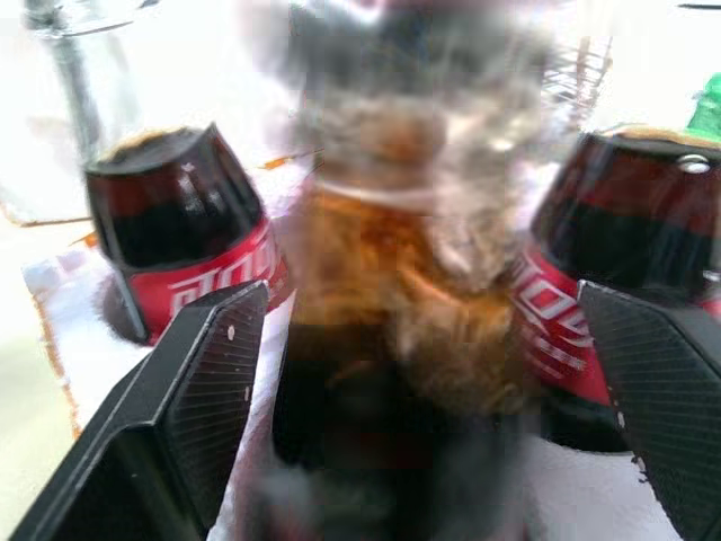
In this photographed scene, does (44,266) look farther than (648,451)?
Yes

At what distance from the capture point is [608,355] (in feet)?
0.297

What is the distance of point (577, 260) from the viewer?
0.114m

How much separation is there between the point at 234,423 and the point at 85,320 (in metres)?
0.087

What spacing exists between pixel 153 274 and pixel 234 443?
0.227 feet

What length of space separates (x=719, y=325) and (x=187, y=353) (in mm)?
85

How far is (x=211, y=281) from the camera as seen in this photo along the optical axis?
0.133m

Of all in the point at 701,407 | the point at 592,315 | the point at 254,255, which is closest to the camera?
the point at 701,407

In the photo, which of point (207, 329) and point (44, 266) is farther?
point (44, 266)

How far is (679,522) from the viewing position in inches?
2.70

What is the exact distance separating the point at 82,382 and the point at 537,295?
12.1 cm

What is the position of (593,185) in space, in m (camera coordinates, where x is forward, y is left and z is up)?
(0.110, -0.059, 0.021)

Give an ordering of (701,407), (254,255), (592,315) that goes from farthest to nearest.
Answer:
(254,255), (592,315), (701,407)

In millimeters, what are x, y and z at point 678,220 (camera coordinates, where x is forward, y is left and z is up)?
(102, -76, 11)

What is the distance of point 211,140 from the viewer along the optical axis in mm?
131

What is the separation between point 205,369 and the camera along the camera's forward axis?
0.068m

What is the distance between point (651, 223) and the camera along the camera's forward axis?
104 millimetres

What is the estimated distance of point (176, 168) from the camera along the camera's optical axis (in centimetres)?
12.1

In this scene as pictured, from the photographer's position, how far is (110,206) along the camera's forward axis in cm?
12.1

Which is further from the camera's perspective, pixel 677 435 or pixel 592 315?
pixel 592 315

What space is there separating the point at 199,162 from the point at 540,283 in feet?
0.322

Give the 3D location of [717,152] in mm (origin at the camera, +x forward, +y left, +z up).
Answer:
(99, -82, 26)

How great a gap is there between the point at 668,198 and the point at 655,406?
0.171 feet
